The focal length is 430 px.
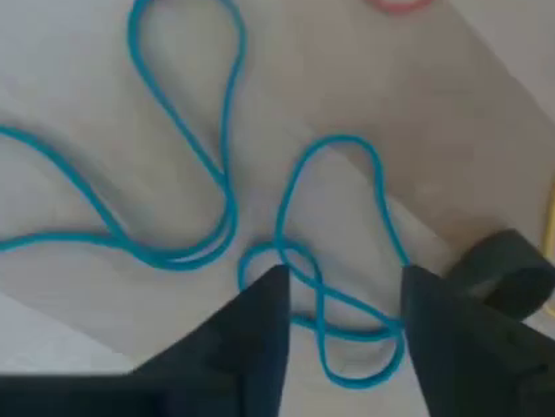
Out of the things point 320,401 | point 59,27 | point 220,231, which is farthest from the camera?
point 320,401

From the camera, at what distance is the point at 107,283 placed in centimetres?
13.2

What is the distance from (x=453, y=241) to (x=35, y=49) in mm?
128

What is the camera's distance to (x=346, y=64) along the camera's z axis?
112 mm

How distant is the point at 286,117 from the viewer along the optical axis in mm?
117

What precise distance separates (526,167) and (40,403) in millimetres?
135

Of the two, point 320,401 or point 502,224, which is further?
point 320,401

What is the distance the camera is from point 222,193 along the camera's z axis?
0.124m

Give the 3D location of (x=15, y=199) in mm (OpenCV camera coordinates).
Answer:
(-71, -3, 120)

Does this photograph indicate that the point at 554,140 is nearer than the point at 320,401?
Yes

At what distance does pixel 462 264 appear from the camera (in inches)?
5.26

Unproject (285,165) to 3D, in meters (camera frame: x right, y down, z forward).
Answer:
(0.002, -0.012, 0.122)

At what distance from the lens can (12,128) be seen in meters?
0.113

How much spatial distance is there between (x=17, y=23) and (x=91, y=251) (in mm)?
61

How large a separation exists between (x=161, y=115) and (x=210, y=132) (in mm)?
13

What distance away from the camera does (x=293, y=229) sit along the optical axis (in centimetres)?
13.0

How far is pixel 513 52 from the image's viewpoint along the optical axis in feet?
0.373
